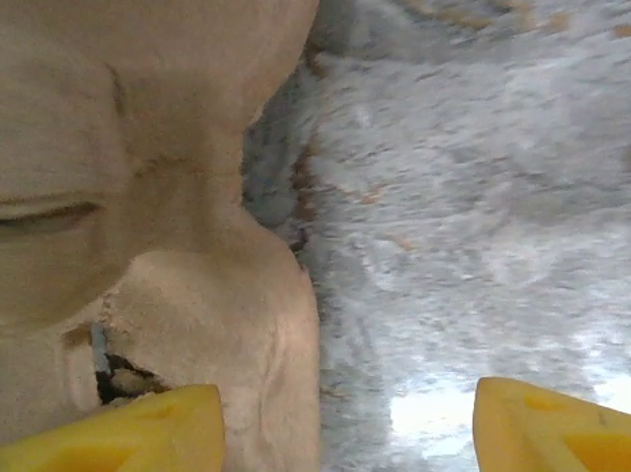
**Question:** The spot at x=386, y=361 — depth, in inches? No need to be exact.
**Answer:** It's about 5 inches away.

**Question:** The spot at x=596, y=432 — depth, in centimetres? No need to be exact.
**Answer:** Roughly 7 centimetres from the viewpoint.

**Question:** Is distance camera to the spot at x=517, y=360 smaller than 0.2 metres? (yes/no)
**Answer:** yes

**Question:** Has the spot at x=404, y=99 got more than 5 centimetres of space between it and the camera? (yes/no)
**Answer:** yes

